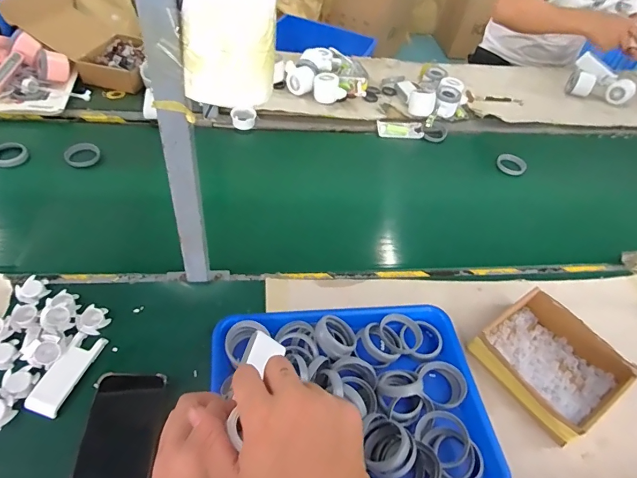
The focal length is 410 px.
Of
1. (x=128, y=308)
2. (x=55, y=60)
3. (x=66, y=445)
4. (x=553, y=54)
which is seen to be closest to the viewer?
(x=66, y=445)

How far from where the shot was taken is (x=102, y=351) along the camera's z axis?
53.4 centimetres

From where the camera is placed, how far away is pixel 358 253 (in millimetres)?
1056

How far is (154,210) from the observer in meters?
0.766

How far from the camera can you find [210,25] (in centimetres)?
33.2

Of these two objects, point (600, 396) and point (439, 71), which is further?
point (439, 71)

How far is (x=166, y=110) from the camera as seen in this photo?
387 millimetres

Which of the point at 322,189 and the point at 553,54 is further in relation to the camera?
the point at 553,54

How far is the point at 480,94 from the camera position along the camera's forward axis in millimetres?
1150

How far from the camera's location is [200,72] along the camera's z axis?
13.95 inches

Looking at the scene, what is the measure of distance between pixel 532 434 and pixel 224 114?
0.813m

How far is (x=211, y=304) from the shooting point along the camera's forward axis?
1.942 ft

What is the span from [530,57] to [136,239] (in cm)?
162.3

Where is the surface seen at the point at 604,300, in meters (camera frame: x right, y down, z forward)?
(0.479, 0.104, 0.711)

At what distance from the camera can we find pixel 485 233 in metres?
0.973

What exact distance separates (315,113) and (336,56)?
0.843ft

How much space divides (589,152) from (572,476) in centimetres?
79.0

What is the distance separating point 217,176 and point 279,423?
78.7cm

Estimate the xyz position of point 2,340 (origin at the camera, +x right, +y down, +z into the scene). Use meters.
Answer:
(-0.410, 0.131, 0.522)

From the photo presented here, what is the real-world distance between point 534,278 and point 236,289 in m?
0.503

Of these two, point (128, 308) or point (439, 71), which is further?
point (439, 71)

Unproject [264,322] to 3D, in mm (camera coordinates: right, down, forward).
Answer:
(-74, 115, 567)

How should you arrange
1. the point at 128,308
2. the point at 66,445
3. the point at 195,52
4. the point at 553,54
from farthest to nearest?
the point at 553,54 > the point at 128,308 > the point at 66,445 > the point at 195,52
